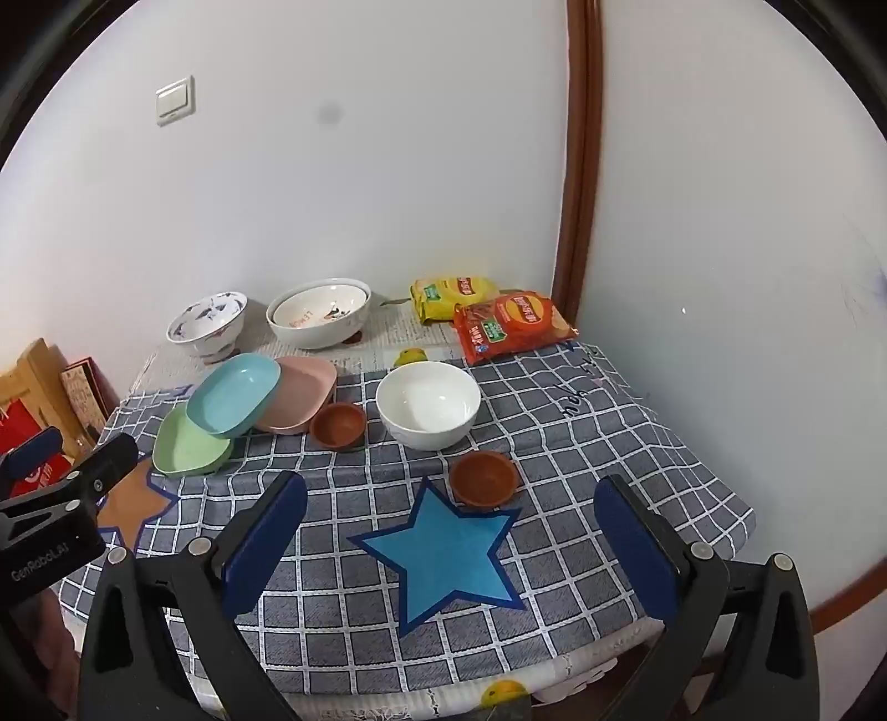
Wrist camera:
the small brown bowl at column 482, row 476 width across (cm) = 7.2
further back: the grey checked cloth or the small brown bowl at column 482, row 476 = grey checked cloth
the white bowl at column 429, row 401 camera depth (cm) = 43.9
